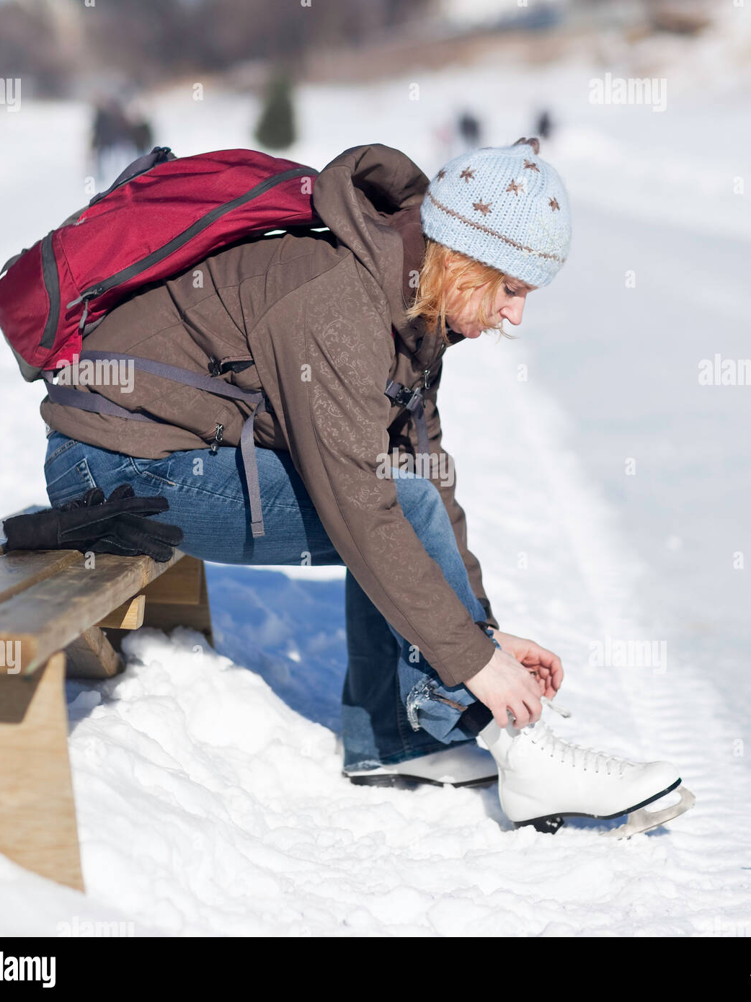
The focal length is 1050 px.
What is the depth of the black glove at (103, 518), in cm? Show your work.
Edge pixels: (3, 521), (183, 535)
Real span ≈ 35.0 cm
Apparent span = √((183 - 3)² + (535 - 521)²) = 181 px
Distance from the camera = focal length × real span / apparent span = 1050 × 35.0 / 181 = 203.0 cm
